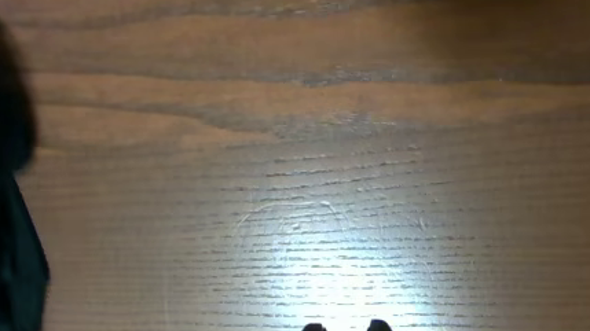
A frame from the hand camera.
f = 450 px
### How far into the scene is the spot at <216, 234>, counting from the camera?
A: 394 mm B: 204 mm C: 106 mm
B

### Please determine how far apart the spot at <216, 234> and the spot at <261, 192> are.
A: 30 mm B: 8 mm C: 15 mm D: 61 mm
A

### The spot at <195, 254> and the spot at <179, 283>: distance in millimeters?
19 mm

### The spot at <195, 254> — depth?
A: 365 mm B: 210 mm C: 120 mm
B

